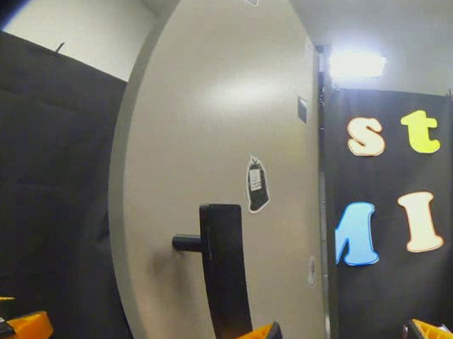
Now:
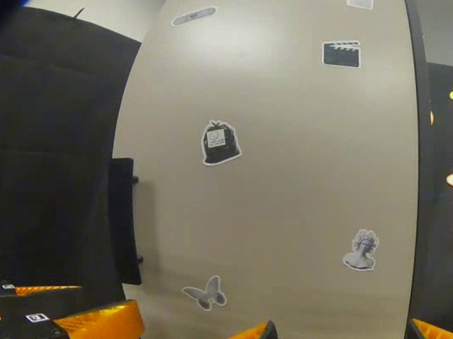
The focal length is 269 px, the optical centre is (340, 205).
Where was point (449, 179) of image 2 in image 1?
[400, 200]
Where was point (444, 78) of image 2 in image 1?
[397, 104]
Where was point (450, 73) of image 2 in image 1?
[403, 99]
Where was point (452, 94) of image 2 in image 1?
[403, 120]
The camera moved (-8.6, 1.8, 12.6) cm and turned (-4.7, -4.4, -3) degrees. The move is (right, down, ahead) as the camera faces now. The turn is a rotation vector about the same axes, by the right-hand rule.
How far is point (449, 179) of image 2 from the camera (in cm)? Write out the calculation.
In image 1: (400, 200)
Lens distortion: too large to triangulate
Depth ≈ 97.6 cm
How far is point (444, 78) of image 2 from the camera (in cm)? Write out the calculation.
In image 1: (397, 104)
Lens distortion: too large to triangulate
Depth ≈ 115.8 cm
